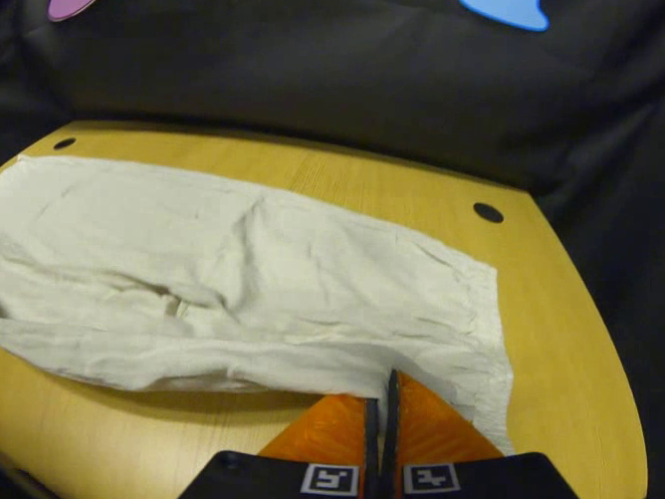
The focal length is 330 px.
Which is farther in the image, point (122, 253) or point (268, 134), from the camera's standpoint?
point (268, 134)

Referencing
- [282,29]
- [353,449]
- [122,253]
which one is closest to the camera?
[353,449]

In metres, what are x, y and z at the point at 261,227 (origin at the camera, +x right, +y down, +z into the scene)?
(-0.077, -0.026, 0.336)

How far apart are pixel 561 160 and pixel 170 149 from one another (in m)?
0.694

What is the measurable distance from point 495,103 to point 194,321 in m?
0.508

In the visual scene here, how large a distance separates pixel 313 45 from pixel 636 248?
75.1 centimetres

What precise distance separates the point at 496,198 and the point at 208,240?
448mm

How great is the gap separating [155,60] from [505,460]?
2.020 ft

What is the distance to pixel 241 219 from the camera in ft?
1.132

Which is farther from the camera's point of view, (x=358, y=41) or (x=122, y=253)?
(x=358, y=41)

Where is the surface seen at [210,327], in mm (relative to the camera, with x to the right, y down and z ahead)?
(-97, 68, 231)

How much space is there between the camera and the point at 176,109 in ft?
1.480

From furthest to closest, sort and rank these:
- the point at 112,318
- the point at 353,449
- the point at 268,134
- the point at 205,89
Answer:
the point at 268,134
the point at 205,89
the point at 112,318
the point at 353,449

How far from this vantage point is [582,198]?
51.6 centimetres

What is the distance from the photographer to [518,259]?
37.5 cm

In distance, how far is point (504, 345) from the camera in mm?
251

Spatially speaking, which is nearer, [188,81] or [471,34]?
[471,34]

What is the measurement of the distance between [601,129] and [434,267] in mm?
491

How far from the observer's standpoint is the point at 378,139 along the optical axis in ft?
1.584

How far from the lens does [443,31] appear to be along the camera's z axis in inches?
12.83

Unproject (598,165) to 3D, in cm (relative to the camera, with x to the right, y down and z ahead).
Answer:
(52.6, -19.4, 45.4)

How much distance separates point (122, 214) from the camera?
12.34 inches

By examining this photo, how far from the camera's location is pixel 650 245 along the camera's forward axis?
16.06 inches
